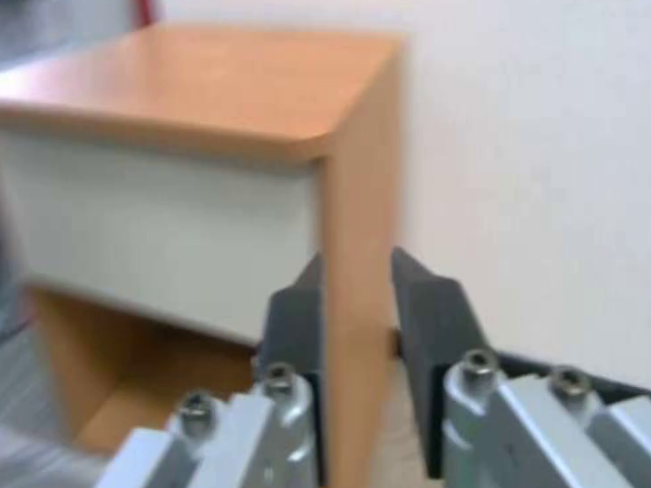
Q: hey which is further back, the spot at (589,26) or the spot at (91,395)
A: the spot at (91,395)
Q: Check the photo: how much farther is the spot at (14,311) than the spot at (56,295)? Measure in millimetres. Roughly is fine.
A: 338 millimetres
Q: What is the distance between the camera and the spot at (122,3)? Measure in millimetres. Roughly is fine.
A: 1014 millimetres
Q: Please compare the spot at (551,148) and the spot at (167,244) and say which is nearer to the camera.
A: the spot at (167,244)
Q: Work out how far the spot at (167,244) is from the spot at (56,295). Measure in millimetres. Roughly is fine.
A: 243 millimetres
Q: Distance from the spot at (589,26) to the spot at (91,395)? Measure in millimetres. Roughly is fine.
A: 782 millimetres
